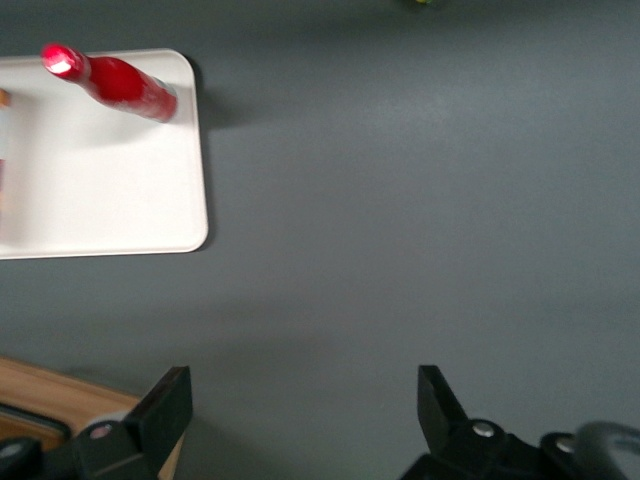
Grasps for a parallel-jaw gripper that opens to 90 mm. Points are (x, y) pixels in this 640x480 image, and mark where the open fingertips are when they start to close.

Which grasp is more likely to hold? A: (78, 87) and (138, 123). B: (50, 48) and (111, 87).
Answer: B

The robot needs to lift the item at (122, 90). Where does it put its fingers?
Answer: [[60, 92], [107, 54]]

